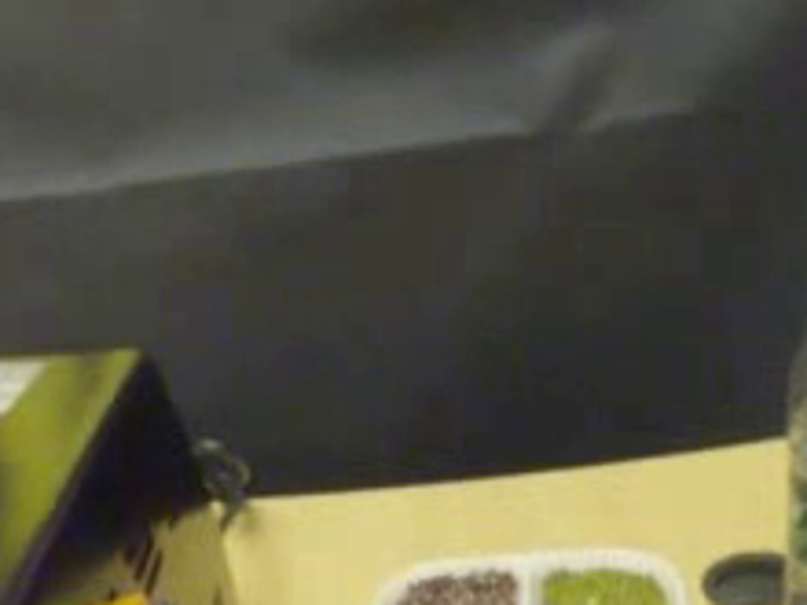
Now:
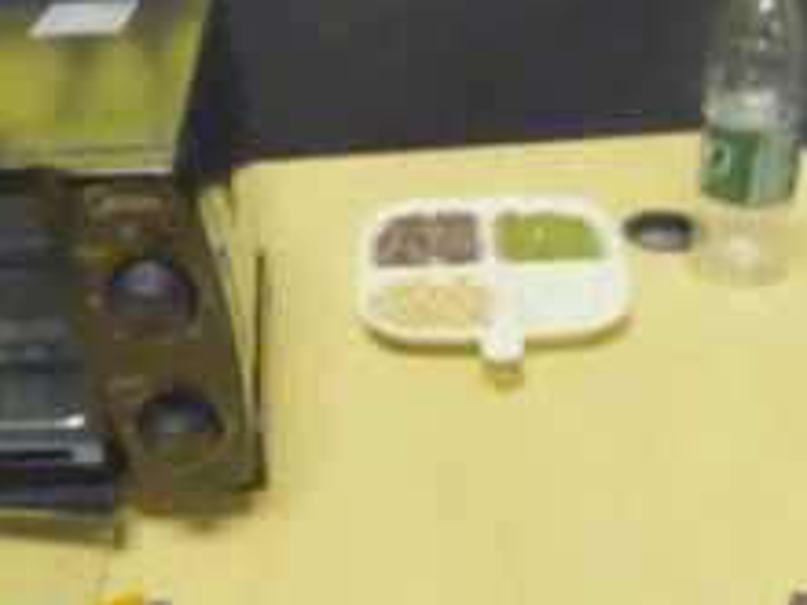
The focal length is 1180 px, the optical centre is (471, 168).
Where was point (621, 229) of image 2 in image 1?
[697, 586]
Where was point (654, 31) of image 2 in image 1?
[753, 312]
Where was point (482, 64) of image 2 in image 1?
[553, 352]
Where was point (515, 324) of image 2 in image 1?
out of view
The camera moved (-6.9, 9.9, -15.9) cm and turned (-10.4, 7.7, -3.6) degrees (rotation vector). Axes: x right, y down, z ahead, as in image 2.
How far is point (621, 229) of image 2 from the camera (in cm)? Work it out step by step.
In image 1: (697, 586)
Lens distortion: too large to triangulate
Estimated depth ~ 74.6 cm
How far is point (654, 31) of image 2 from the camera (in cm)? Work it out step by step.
In image 1: (753, 312)
Lens distortion: too large to triangulate
Estimated depth ~ 102.4 cm
